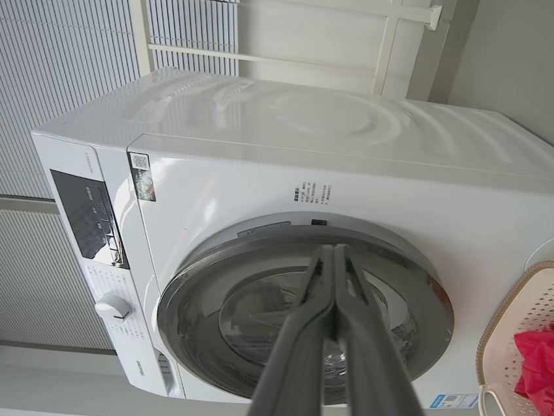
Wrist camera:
> Is pixel (144,143) set back farther from the camera than the door at pixel (259,317)?
A: Yes B: No
B
> Camera-to-pixel (207,205) range?
A: 28 cm B: 44 cm C: 18 cm
B
> Looking at this photo, what's the depth of pixel (131,341)?
A: 110 cm B: 65 cm C: 38 cm D: 187 cm
B
> camera distance: pixel (66,277) less than pixel (488,118)?
A: No B: Yes
A
> Ranking pixel (413,334) and pixel (71,407) by distance from the camera, which comes out farther?
A: pixel (71,407) B: pixel (413,334)
A
> What's the as-the-crow-flies distance from the door at pixel (259,317) to pixel (413,334)?
A: 12 cm B: 26 cm
B
